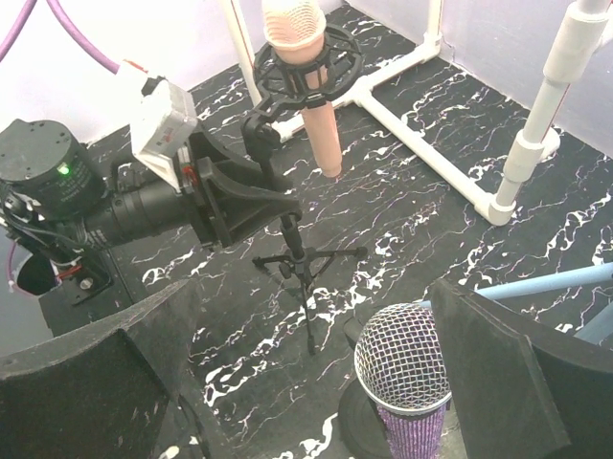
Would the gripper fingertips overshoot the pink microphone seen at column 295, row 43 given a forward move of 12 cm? No
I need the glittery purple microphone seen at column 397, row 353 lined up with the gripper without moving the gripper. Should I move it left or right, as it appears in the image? left
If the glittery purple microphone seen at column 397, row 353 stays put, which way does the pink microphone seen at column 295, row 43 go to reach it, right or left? right
